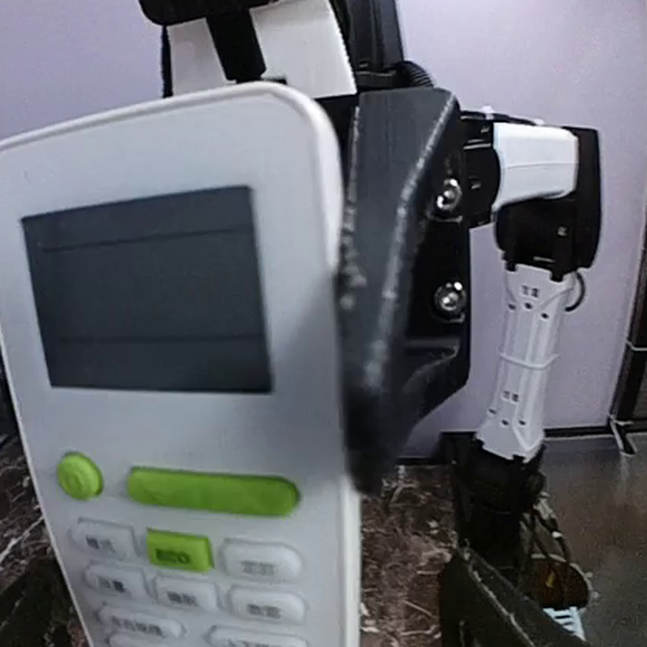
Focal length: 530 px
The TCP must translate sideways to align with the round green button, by 0.029 metres left.
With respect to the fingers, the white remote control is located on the left.
